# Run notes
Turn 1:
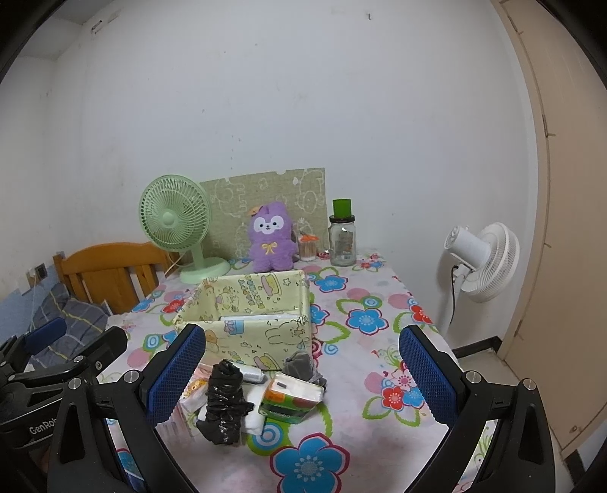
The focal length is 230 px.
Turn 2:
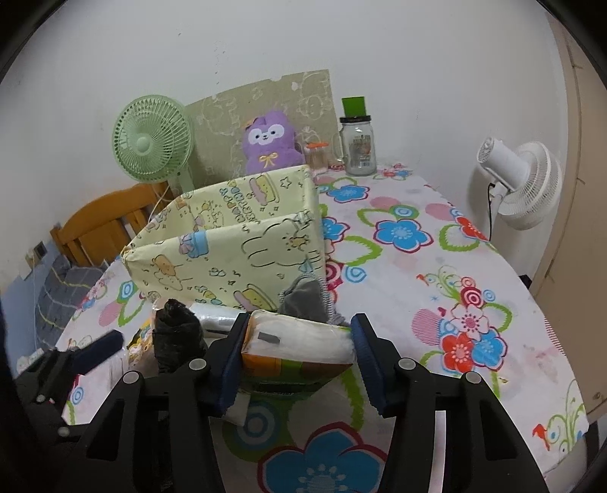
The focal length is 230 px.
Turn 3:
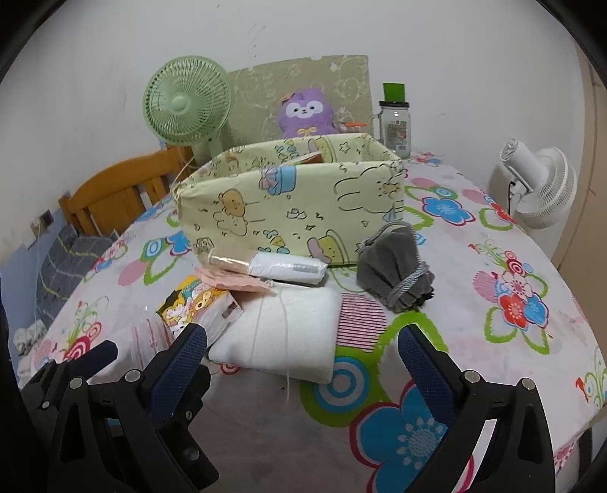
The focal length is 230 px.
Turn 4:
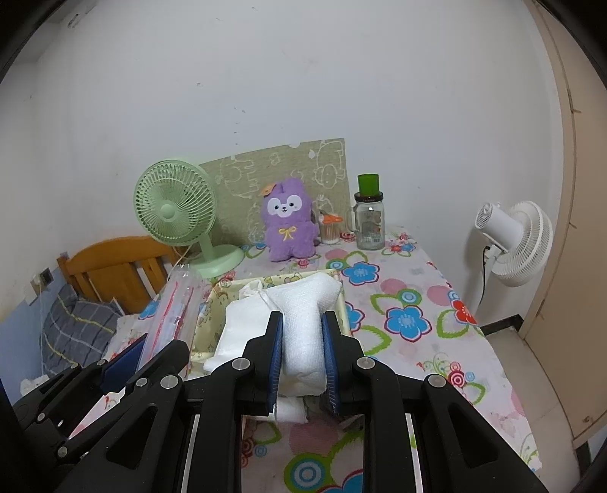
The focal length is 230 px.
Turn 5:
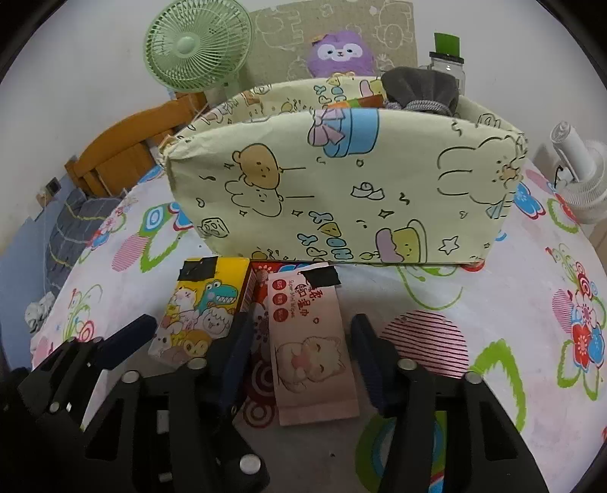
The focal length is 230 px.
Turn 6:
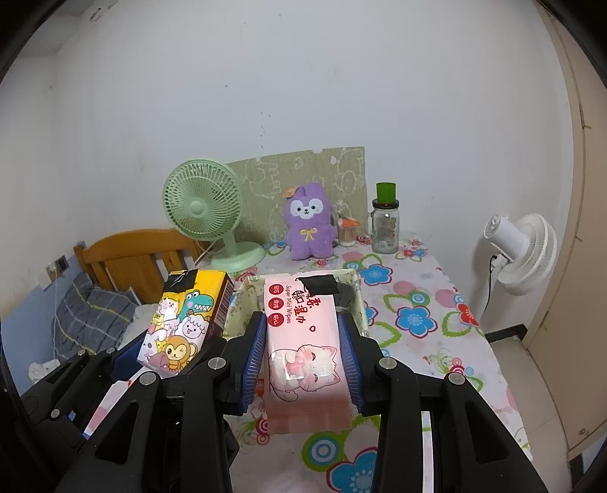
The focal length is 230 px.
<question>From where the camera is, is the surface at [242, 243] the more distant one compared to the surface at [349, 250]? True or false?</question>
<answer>True</answer>
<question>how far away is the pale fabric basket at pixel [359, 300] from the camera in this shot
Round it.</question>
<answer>Looks like 0.32 metres.</answer>
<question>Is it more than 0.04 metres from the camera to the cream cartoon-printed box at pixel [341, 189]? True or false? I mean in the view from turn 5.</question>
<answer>True</answer>
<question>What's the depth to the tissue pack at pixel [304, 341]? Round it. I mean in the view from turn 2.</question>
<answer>About 0.10 metres from the camera.</answer>
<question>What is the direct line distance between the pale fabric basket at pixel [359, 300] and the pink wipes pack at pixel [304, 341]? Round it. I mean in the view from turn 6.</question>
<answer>I get 0.22 metres.</answer>
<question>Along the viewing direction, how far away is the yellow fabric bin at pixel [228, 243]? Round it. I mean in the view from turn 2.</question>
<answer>Maybe 0.17 metres.</answer>
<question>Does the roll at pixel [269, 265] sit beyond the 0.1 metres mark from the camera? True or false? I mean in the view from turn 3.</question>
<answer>True</answer>
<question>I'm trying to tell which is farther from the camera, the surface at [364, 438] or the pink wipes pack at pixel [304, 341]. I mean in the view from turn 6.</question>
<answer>That's the surface at [364, 438].</answer>
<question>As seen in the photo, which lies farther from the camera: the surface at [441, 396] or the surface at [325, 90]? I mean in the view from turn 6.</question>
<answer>I'd go with the surface at [325, 90].</answer>
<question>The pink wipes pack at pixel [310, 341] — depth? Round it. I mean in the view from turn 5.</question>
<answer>Roughly 0.11 metres.</answer>
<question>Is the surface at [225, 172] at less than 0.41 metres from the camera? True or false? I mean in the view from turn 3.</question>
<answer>True</answer>
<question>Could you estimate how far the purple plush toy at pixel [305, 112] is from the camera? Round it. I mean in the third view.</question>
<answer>The depth is 0.48 metres.</answer>
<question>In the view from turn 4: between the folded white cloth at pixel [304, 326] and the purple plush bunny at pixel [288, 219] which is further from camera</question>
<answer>The purple plush bunny is deeper.</answer>
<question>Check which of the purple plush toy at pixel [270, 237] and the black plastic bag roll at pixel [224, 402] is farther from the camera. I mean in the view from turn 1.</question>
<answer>The purple plush toy is further away.</answer>
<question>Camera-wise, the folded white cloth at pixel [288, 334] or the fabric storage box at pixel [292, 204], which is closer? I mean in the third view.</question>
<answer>Looks like the folded white cloth.</answer>
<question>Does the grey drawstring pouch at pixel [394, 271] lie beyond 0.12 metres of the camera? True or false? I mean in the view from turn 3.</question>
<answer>True</answer>
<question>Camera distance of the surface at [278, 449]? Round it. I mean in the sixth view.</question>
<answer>The camera is 0.22 metres from the surface at [278, 449].</answer>
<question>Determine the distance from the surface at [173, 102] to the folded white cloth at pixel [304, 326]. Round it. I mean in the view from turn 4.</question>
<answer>It comes to 0.77 metres.</answer>
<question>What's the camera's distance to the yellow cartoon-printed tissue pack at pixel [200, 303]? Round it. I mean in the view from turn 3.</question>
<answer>The camera is 0.15 metres from the yellow cartoon-printed tissue pack at pixel [200, 303].</answer>
